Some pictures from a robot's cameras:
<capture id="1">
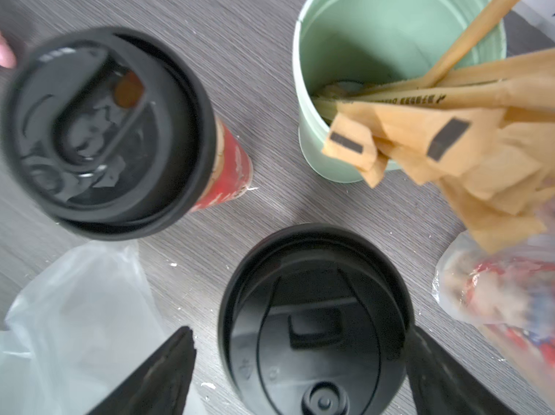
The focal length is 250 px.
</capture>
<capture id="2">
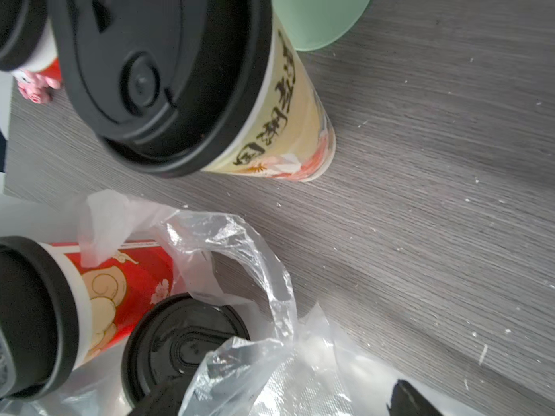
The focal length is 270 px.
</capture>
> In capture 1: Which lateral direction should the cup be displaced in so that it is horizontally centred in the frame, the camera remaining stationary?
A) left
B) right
B) right
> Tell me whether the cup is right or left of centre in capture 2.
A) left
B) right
A) left
